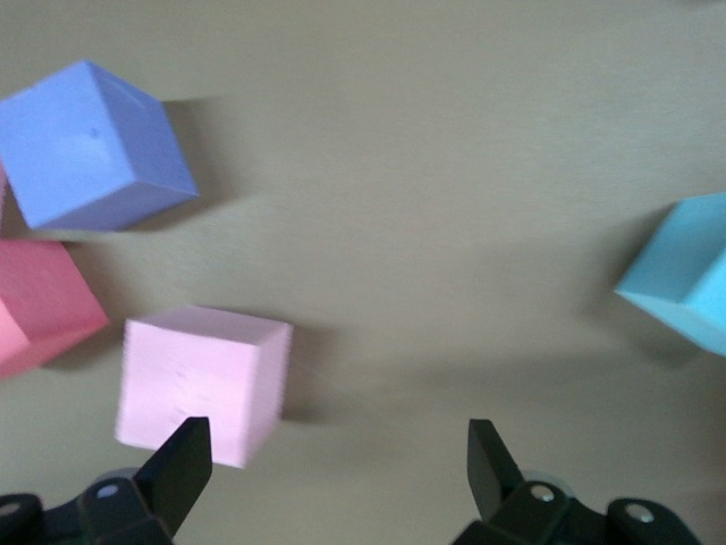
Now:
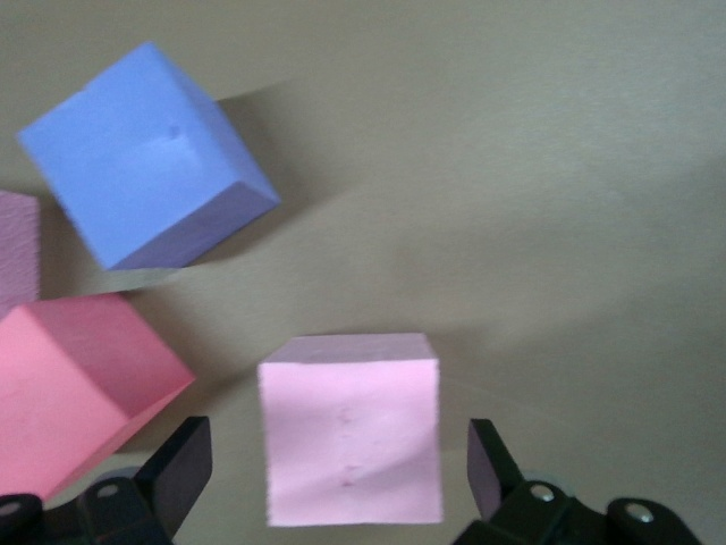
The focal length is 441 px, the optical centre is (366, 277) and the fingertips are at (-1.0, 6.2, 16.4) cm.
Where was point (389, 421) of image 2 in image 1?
[214, 383]
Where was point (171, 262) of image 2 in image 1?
[101, 228]
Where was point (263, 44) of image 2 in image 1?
[206, 60]
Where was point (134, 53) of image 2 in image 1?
[74, 66]
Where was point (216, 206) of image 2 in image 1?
[120, 195]
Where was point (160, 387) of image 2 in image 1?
[72, 323]
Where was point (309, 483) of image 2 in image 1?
[147, 415]
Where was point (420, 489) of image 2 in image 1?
[226, 439]
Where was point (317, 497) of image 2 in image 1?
[151, 427]
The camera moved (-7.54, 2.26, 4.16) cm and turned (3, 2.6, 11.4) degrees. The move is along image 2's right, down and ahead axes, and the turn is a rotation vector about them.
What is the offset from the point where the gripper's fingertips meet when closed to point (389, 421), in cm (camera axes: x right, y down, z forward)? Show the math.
Match in image 1: (214, 383)
Lens distortion: small
Without the rotation = (214, 383) rotated by (-3, -2.6, -11.4) degrees = (216, 441)
Parallax in x = 216 - 389 = -173 px
Pixels from centre = 216 - 366 = -150 px
Depth = (focal length × move right - pixels from centre × move ahead) / parallax = (441 × (-7.54) - (-150) × 4.16) / (-173) = (-3325.14 - (-624)) / (-173) = -2701.14 / (-173) = 15.6 cm
Right of the camera = (x - centre x) × depth / focal length = (389 - 366) × 15.6 / 441 = 0.8 cm
Down from the camera = (y - centre y) × depth / focal length = (421 - 277) × 15.6 / 441 = 5.1 cm
From the fingertips = (right, down, depth) - fingertips = (0.8, 5.1, 15.6) - (-1.0, 6.2, 16.4) = (1.8, -1.1, -0.8) cm
Between the fingers? maybe
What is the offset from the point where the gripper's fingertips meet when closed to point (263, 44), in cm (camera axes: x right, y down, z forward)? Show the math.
Match in image 1: (206, 60)
Lens distortion: small
Without the rotation = (206, 60) rotated by (-3, -2.6, -11.4) degrees = (149, 121)
Parallax in x = 149 - 263 = -114 px
Pixels from centre = 149 - 366 = -217 px
Depth = (focal length × move right - pixels from centre × move ahead) / parallax = (441 × (-7.54) - (-217) × 4.16) / (-114) = (-3325.14 - (-902.72)) / (-114) = -2422.42 / (-114) = 21.2 cm
Right of the camera = (x - centre x) × depth / focal length = (263 - 366) × 21.2 / 441 = -5.0 cm
Down from the camera = (y - centre y) × depth / focal length = (44 - 277) × 21.2 / 441 = -11.2 cm
From the fingertips = (right, down, depth) - fingertips = (-5.0, -11.2, 21.2) - (-1.0, 6.2, 16.4) = (-4.0, -17.4, 4.8) cm
Between the fingers? no
